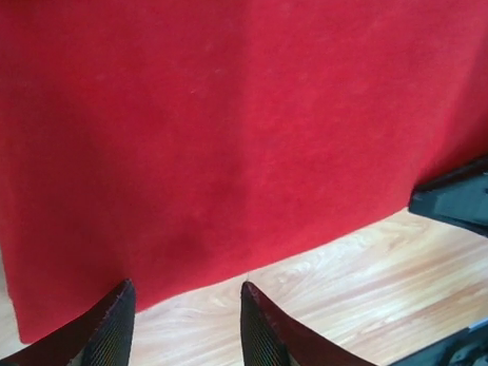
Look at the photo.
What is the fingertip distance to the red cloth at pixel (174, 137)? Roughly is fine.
Something like 6 cm.

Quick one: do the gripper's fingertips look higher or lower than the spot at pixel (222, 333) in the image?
The gripper's fingertips are higher in the image.

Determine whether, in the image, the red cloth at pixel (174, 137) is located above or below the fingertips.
The red cloth at pixel (174, 137) appears above the fingertips in the image.

